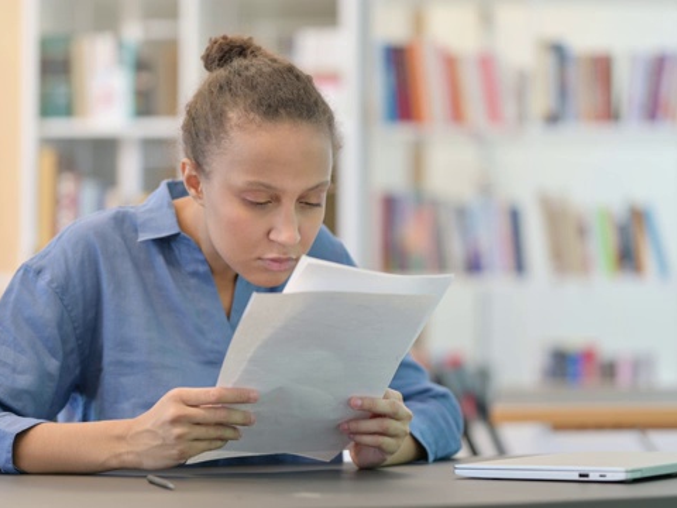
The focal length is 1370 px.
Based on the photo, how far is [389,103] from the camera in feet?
13.7

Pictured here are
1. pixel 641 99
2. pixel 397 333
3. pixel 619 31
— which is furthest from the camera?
pixel 619 31

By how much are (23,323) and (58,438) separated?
0.63 ft

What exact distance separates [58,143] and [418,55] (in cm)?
115

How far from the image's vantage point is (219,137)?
1601 millimetres

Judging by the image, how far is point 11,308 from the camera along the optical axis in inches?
63.5

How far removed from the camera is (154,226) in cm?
174

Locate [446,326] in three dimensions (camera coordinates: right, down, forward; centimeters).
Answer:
(39, 26, 500)

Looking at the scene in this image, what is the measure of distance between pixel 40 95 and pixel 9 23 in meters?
1.91

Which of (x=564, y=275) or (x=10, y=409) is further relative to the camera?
(x=564, y=275)

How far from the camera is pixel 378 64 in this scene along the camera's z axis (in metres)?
4.17

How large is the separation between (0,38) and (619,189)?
278 cm

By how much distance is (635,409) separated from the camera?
2952 millimetres

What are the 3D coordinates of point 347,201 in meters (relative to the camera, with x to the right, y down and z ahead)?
(0.03, -0.16, 4.05)

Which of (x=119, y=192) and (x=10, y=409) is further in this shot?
(x=119, y=192)

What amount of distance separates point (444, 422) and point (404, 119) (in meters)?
2.48

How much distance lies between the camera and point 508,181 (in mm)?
5022

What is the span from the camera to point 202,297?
1.74 m

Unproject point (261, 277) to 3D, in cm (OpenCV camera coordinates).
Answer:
(-9, 3, 162)

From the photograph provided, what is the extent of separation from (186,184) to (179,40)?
101 inches

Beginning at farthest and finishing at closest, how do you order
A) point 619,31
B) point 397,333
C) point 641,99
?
point 619,31
point 641,99
point 397,333

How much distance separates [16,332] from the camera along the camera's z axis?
62.9 inches
